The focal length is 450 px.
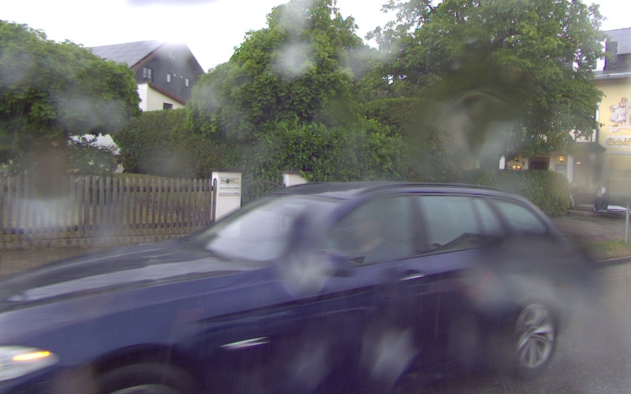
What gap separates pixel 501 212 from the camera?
3.99 meters

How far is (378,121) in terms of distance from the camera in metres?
12.5

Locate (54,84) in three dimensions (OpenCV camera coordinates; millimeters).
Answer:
(-5794, -2406, 9944)

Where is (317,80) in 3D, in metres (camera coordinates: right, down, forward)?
(0.03, -2.42, 9.64)

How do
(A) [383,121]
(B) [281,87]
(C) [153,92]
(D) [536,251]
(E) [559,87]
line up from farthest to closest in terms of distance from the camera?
1. (C) [153,92]
2. (E) [559,87]
3. (A) [383,121]
4. (B) [281,87]
5. (D) [536,251]

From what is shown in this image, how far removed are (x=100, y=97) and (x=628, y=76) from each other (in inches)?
1023

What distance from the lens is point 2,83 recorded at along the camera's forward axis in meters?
9.63

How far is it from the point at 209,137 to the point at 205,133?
0.73ft

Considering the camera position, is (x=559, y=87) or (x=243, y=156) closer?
(x=243, y=156)

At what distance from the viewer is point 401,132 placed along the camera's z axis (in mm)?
12342

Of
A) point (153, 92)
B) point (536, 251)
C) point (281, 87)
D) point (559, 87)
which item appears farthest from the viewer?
point (153, 92)

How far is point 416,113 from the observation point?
1170 cm

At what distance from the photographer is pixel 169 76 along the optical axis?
43326 millimetres

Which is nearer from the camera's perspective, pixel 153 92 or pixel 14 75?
pixel 14 75

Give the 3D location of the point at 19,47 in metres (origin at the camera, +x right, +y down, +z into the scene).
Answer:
(-6.36, -3.10, 9.59)

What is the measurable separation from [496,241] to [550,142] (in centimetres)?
1109

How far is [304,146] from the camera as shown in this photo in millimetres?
9639

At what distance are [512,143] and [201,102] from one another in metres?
10.4

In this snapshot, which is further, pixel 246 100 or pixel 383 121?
pixel 383 121

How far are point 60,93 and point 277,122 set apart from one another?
4993mm

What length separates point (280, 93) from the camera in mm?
9454

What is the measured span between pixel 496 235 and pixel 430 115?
798 centimetres

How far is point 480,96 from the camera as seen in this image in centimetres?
1350
